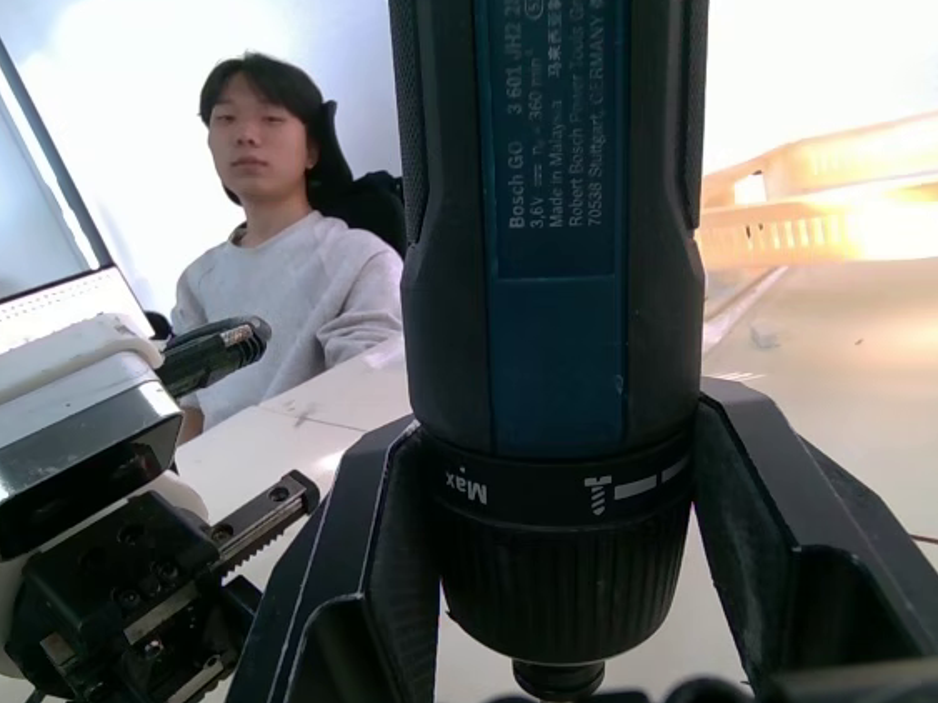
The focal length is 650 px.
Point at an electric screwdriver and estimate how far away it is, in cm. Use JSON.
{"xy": [552, 100], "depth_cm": 6.2}
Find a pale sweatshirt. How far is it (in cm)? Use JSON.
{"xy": [322, 279], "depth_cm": 94.0}
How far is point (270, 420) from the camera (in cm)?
58.2
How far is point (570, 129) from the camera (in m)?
0.063
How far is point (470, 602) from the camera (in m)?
0.089
